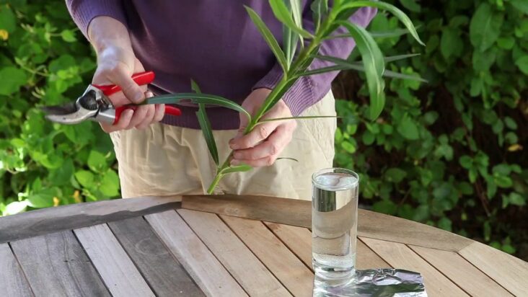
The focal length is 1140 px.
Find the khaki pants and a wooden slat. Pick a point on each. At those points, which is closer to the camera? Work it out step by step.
Khaki pants: at (197, 169), depth: about 187.1 cm
Wooden slat: at (303, 218), depth: about 164.1 cm
Comparison: 164.1 < 187.1
Answer: wooden slat
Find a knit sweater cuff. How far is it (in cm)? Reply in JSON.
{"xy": [293, 94], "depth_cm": 171.6}
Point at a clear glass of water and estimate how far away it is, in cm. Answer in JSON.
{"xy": [335, 225], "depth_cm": 147.6}
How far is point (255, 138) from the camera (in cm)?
162.3
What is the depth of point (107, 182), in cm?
225.7
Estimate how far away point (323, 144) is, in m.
1.885
